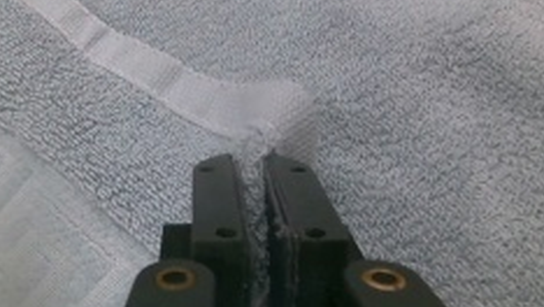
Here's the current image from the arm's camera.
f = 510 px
Query: What depth would a depth sensor at the camera report for the point at (428, 240)? A rough figure will do.
Result: 12 centimetres
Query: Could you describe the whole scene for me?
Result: A black two-fingered gripper reaches in from the bottom of the view, with a pinched fold of pale, blue-grey terry fabric between its fingers. The looped fabric fills most of the picture, and a smooth, lighter woven band runs along part of it. A paler, flatter surface shows in the lower left corner.
Query: depth of the towel seen at (468, 38)
A rough figure will do.
Result: 16 centimetres
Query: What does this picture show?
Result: It shows a black robotic gripper pinching a fold of a light blue-grey terry towel.
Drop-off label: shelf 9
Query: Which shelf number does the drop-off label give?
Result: The label gives shelf 9.
Query: what depth is the point at (26, 210) at
A rough figure will do.
Result: 14 centimetres
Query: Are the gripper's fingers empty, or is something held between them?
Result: Holding a fold of fabric
